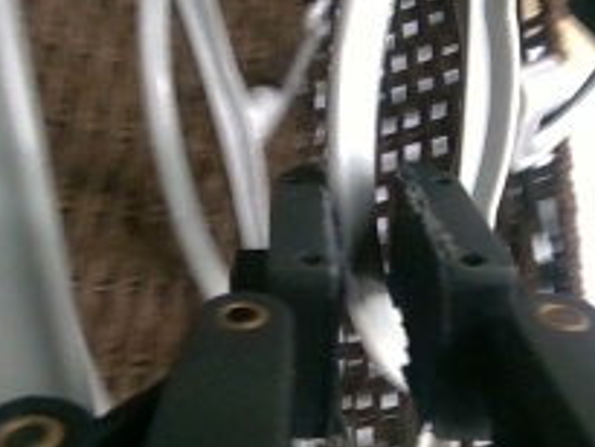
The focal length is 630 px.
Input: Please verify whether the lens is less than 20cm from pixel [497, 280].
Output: yes
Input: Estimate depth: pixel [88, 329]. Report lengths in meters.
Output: 0.198m
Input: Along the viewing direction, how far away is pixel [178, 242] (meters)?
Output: 0.225m
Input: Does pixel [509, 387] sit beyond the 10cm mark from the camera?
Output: no
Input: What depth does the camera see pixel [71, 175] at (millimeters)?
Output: 200mm
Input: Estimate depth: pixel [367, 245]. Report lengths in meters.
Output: 0.109m
